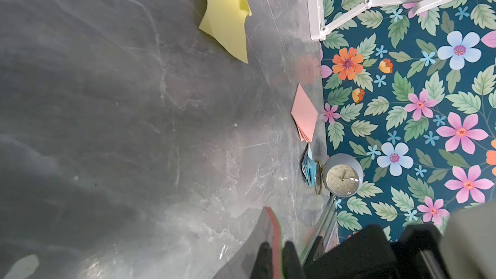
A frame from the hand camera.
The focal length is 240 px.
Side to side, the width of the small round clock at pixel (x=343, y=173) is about 86 millimeters.
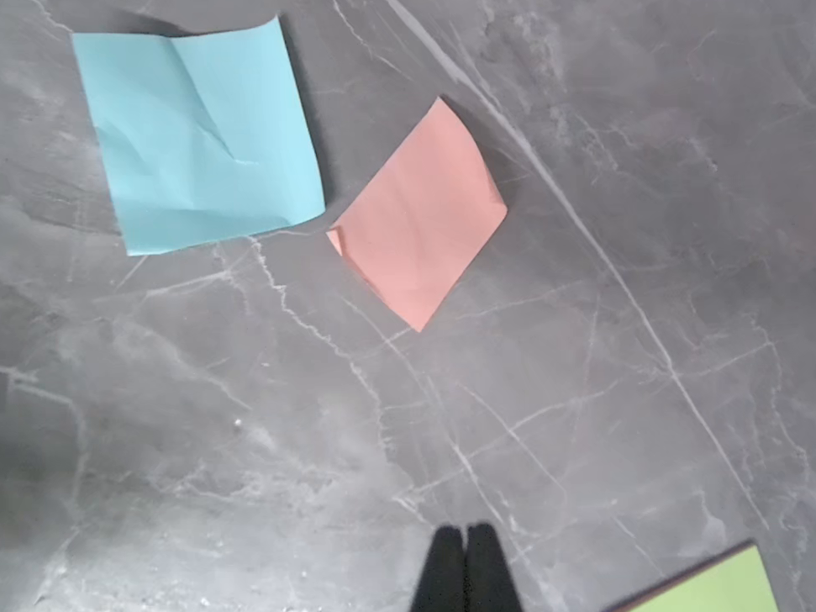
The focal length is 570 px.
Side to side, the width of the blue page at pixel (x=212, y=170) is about 73 millimeters.
